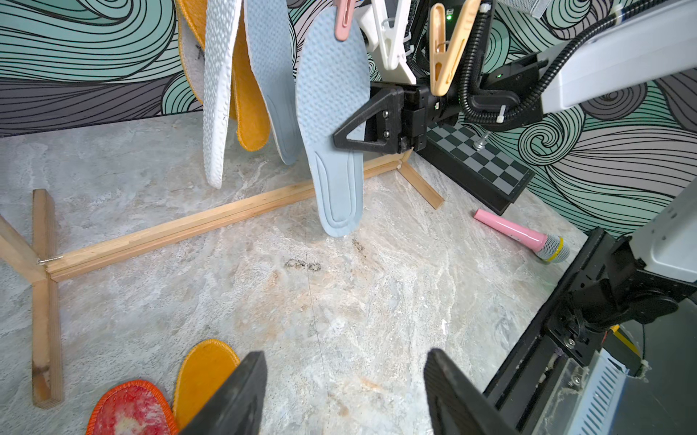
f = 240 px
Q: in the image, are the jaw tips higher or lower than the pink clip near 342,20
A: Lower.
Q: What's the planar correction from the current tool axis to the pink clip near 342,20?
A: 0.1 centimetres left and 14.1 centimetres up.
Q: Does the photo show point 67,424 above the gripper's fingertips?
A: No.
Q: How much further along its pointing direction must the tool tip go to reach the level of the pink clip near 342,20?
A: About 21.0 centimetres.
